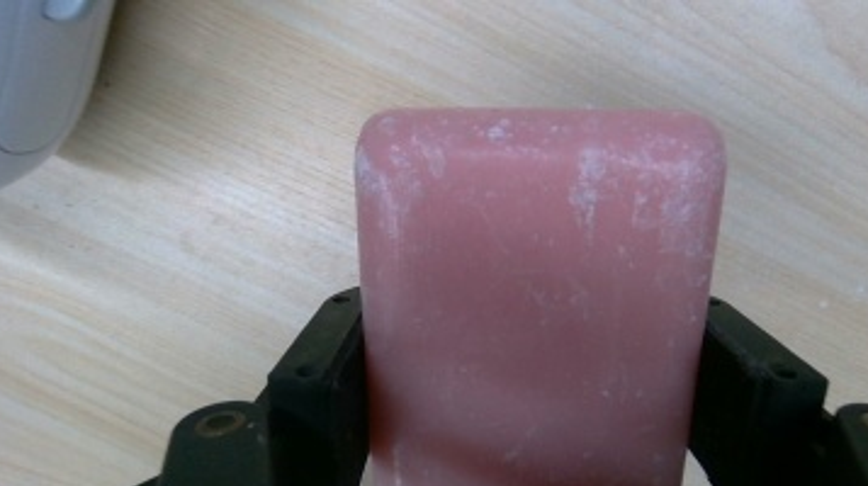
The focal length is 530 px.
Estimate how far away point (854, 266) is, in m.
0.150
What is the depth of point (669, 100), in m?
0.141
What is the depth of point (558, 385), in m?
0.075
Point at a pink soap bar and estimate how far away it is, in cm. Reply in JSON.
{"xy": [538, 212], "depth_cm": 6.9}
